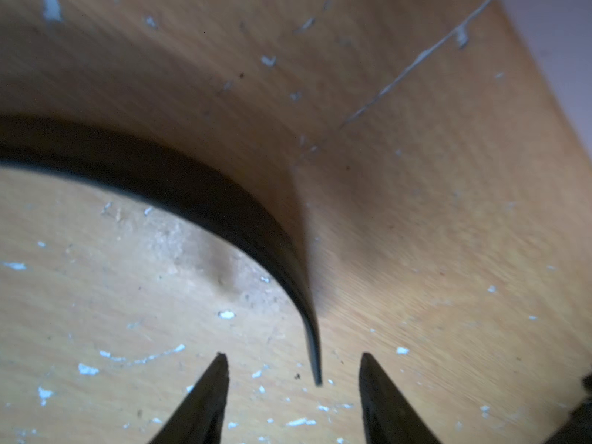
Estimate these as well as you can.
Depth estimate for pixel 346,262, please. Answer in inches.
approx. 4.4in
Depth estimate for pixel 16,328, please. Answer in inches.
approx. 3.8in
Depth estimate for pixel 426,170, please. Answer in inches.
approx. 3.9in
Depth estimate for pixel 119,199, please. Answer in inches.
approx. 3.2in
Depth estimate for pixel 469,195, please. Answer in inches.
approx. 4.3in
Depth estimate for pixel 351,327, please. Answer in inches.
approx. 5.3in
